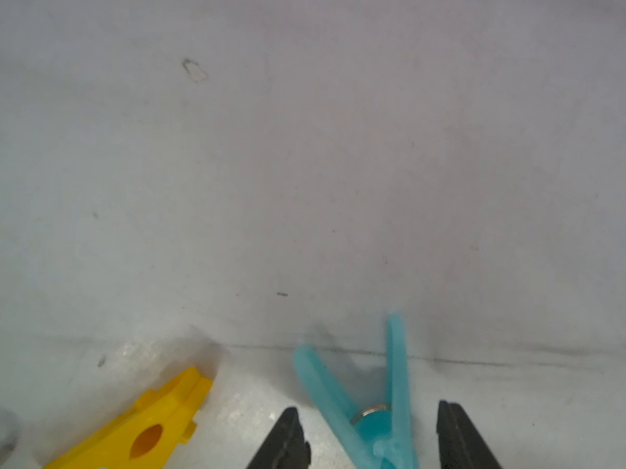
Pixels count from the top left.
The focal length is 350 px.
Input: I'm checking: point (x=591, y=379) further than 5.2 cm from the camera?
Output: yes
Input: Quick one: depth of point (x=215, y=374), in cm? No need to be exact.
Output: 11 cm
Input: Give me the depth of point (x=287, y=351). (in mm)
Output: 108 mm
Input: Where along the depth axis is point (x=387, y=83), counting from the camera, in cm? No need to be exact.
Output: 9 cm
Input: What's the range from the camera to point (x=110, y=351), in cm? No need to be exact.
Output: 11 cm
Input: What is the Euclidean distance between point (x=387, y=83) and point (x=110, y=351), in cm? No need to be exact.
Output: 10 cm
